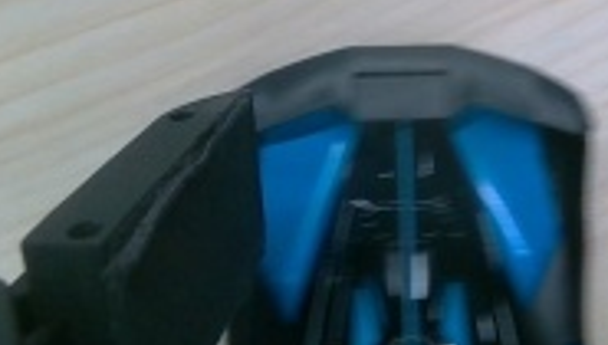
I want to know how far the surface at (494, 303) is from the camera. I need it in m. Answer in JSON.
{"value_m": 0.130}
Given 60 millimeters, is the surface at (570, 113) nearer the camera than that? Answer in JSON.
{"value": false}
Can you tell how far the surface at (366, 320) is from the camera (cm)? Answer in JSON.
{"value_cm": 13.4}
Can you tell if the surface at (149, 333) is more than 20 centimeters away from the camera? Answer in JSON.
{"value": false}
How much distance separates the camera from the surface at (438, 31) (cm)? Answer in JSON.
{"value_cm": 16.5}
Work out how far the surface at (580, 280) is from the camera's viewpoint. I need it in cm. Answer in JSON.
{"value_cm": 13.2}
